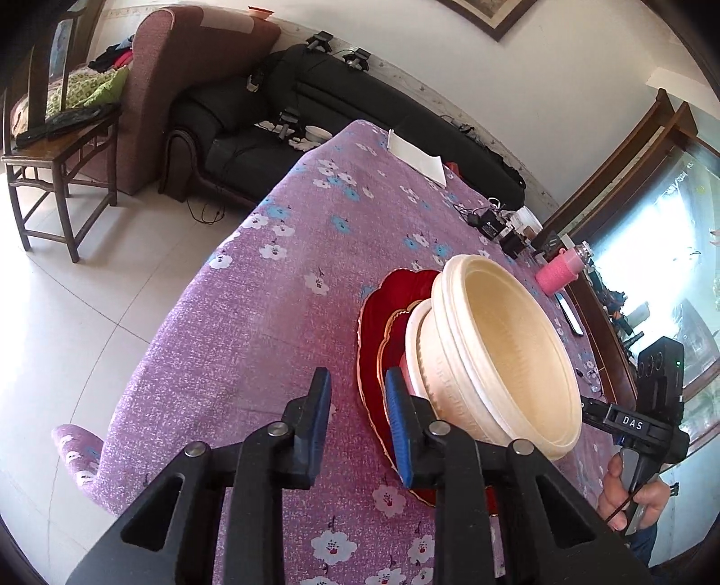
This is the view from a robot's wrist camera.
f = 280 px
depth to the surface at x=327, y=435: 14.7 centimeters
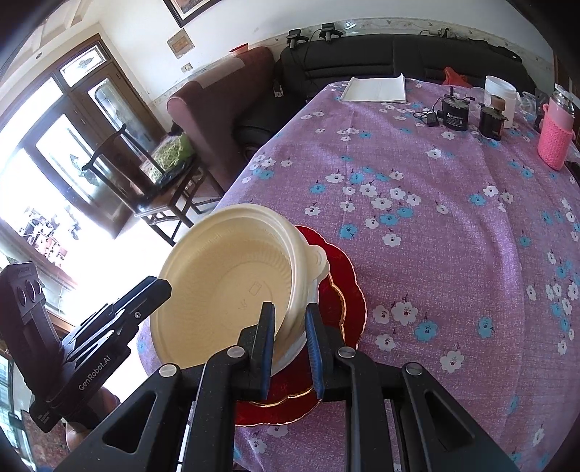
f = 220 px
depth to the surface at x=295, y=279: 12.3 centimeters
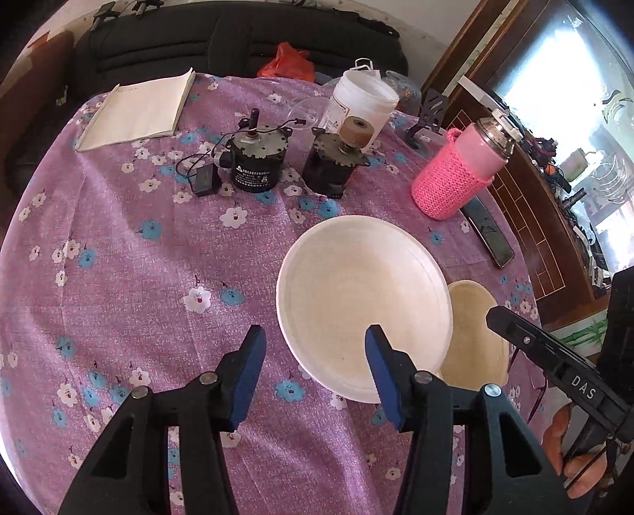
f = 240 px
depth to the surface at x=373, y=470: 17.0 centimeters
